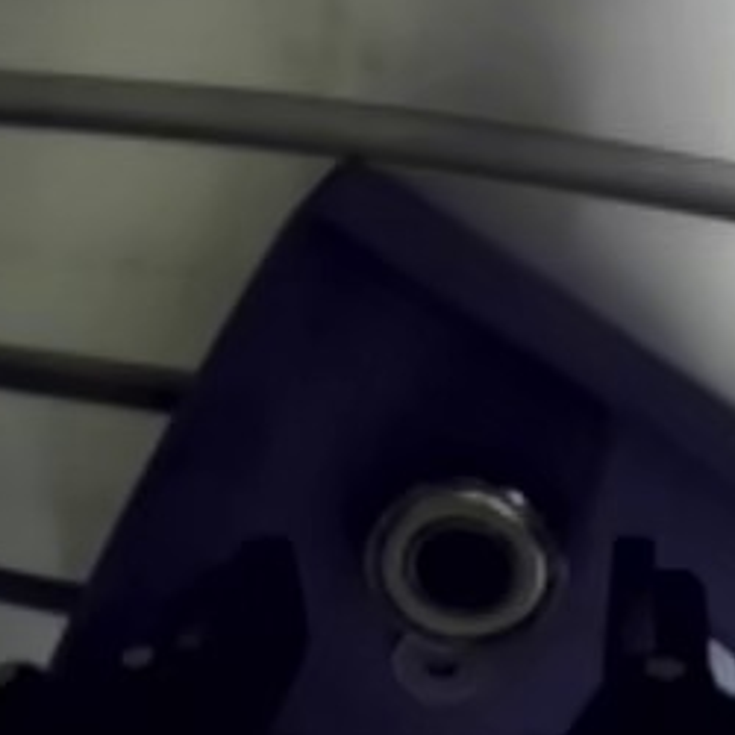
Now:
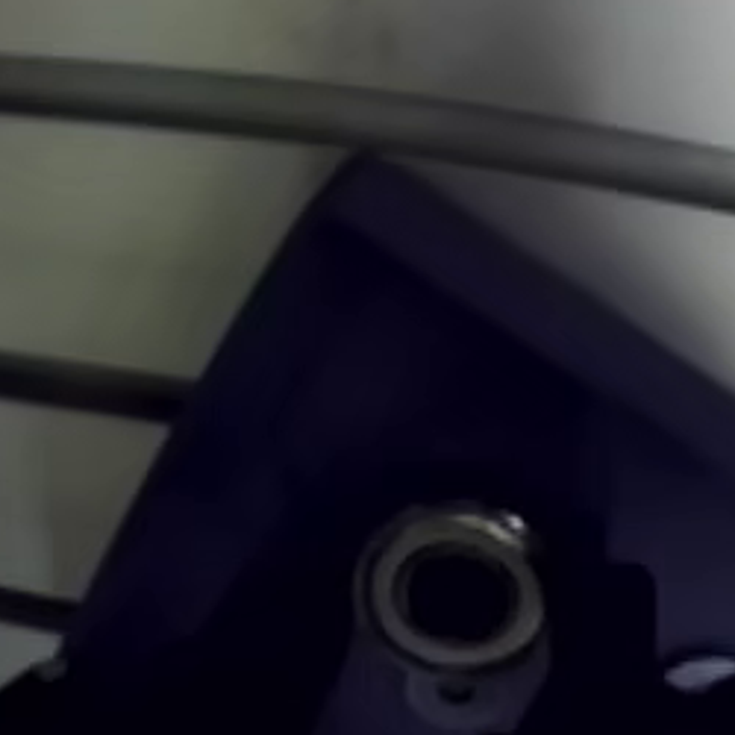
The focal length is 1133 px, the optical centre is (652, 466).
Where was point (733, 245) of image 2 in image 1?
[700, 244]
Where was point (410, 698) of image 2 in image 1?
[397, 672]
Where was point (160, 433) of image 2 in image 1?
[161, 423]
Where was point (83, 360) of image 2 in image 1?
[94, 354]
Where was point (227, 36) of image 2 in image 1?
[229, 53]
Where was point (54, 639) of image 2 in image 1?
[60, 621]
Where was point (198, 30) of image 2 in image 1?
[202, 48]
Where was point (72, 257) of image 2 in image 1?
[84, 258]
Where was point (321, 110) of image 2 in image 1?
[316, 121]
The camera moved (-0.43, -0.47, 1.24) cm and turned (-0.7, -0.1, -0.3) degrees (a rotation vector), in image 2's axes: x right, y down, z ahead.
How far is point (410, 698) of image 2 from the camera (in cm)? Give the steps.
Same point in image 1: (397, 672)
Lens distortion: too large to triangulate
Depth ~ 19.3 cm
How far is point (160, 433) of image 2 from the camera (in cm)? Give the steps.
Same point in image 1: (161, 423)
Lens distortion: too large to triangulate
Depth ~ 17.6 cm
